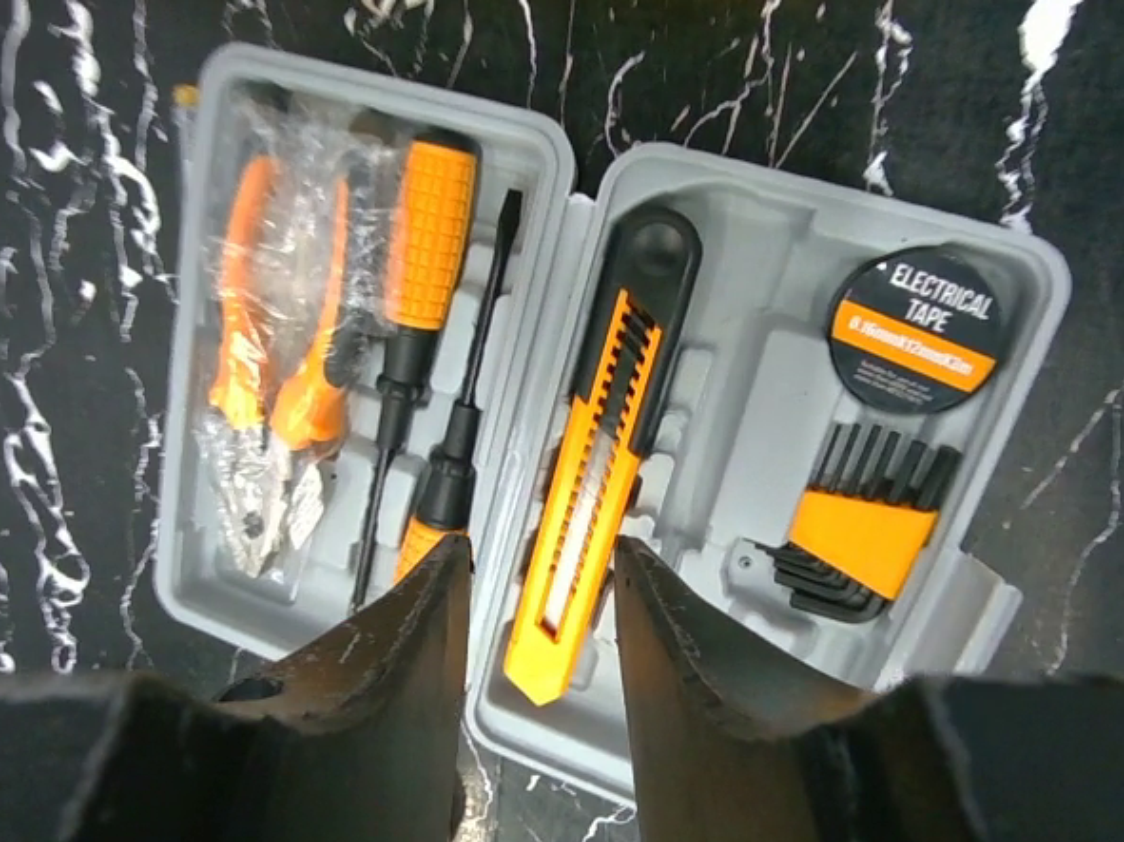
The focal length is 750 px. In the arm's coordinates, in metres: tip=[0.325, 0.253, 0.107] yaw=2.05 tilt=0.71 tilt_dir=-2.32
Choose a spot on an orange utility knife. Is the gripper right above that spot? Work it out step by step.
Orange utility knife: pixel (628, 356)
Going straight down, the gripper lands at: (621, 473)
Offset right in the picture ≈ 0.001 m
Offset up in the picture ≈ 0.035 m
Picture right, in the arm's axes = (cos(yaw), sin(yaw)) = (cos(2.05), sin(2.05)) = (-0.461, 0.887)
Picture up, in the arm's axes = (-sin(yaw), cos(yaw)) = (-0.887, -0.461)
Move = offset right × picture right + offset up × picture up = 0.001 × (-0.461, 0.887) + 0.035 × (-0.887, -0.461) = (-0.032, -0.015) m
Target = tip + move = (0.325, 0.253) + (-0.032, -0.015) = (0.293, 0.238) m
Length of the move = √((-0.032)² + (-0.015)²) = 0.035 m
Lined up (within 0.02 m)? 0.035 ≥ 0.02, so no
